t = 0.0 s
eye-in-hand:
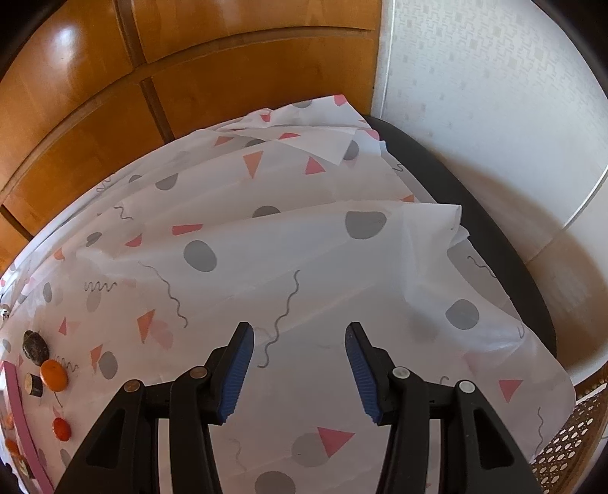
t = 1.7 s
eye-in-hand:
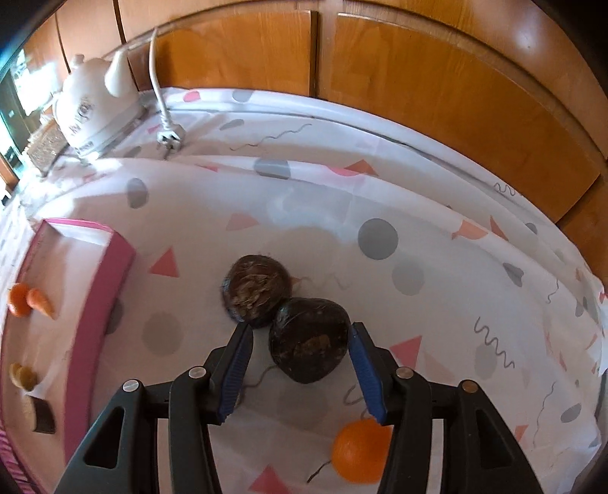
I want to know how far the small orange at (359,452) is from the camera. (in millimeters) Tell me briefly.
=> Depth: 85 mm.
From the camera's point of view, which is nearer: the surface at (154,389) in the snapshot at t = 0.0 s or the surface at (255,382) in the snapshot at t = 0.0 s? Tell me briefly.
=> The surface at (154,389) in the snapshot at t = 0.0 s is closest.
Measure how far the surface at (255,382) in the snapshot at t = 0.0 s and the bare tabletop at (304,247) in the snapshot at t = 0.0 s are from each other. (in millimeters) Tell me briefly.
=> They're about 113 mm apart.
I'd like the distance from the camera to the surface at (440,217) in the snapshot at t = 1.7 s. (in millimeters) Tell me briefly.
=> 150 mm or so.
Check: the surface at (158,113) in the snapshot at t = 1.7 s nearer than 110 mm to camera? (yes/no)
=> No.
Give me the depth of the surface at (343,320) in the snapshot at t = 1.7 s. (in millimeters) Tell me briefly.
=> Estimated at 119 mm.
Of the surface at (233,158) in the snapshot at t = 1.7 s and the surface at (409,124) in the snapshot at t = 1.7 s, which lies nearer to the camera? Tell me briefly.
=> The surface at (233,158) in the snapshot at t = 1.7 s is closest.
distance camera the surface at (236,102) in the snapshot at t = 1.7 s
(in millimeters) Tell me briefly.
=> The surface at (236,102) in the snapshot at t = 1.7 s sits about 241 mm away.
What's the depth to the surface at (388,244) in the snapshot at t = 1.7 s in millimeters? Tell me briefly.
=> Maybe 165 mm.
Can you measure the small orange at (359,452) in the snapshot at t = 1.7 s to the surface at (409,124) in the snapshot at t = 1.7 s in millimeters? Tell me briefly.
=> Straight line: 296 mm.
